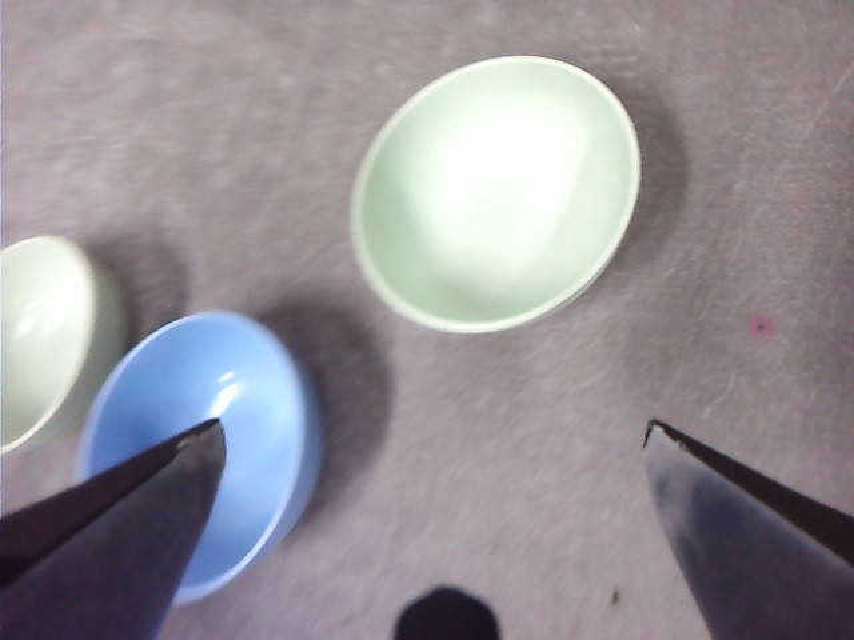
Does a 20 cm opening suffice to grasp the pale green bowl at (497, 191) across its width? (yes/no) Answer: Yes
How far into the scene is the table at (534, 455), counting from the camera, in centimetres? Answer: About 29 cm
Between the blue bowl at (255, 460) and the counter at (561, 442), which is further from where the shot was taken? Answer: The blue bowl
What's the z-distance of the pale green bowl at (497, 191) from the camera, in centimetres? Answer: About 33 cm
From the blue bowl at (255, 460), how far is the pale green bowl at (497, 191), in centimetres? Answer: About 21 cm
